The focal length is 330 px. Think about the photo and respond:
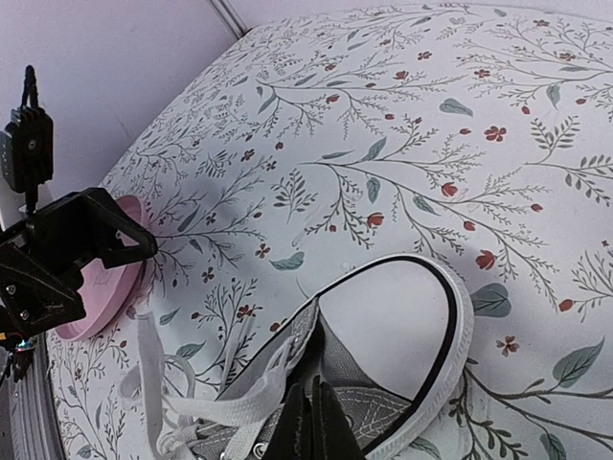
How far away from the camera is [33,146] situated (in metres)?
0.158

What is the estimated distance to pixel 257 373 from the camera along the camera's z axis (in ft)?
0.491

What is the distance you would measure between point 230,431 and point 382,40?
40.6cm

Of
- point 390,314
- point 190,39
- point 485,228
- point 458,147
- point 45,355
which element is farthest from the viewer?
point 190,39

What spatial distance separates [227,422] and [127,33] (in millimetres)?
738

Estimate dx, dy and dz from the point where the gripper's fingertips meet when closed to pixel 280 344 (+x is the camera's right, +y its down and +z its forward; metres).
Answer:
(-0.015, 0.004, 0.058)

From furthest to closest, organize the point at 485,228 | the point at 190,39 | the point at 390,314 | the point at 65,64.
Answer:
the point at 190,39, the point at 65,64, the point at 485,228, the point at 390,314

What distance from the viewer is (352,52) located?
35.9cm

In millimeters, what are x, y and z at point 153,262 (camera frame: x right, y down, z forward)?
(-159, 35, 311)

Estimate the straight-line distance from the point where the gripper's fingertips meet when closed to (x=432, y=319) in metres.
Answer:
0.056

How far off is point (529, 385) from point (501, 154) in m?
0.146

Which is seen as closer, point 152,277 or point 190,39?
point 152,277

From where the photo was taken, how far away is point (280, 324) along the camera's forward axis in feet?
0.662

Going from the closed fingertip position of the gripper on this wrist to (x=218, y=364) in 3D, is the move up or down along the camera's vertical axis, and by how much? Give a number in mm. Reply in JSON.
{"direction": "down", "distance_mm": 41}

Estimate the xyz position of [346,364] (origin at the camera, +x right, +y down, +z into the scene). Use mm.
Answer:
(15, 54, 121)

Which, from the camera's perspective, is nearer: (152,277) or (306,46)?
(152,277)

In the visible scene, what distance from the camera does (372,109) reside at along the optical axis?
0.913 feet

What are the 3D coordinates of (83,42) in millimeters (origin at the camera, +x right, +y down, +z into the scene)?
(-458, -379, 483)

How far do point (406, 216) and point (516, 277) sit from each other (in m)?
0.080

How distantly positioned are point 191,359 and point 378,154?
0.693 feet

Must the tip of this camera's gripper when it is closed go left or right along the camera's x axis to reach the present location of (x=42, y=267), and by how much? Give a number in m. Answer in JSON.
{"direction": "left", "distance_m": 0.157}

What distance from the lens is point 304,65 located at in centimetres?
39.5

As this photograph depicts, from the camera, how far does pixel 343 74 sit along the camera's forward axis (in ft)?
1.103

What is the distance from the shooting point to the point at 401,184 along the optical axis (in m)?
0.218

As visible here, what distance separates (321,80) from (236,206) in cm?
18.2

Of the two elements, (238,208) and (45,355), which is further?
(45,355)

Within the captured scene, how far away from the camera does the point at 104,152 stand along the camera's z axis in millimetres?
610
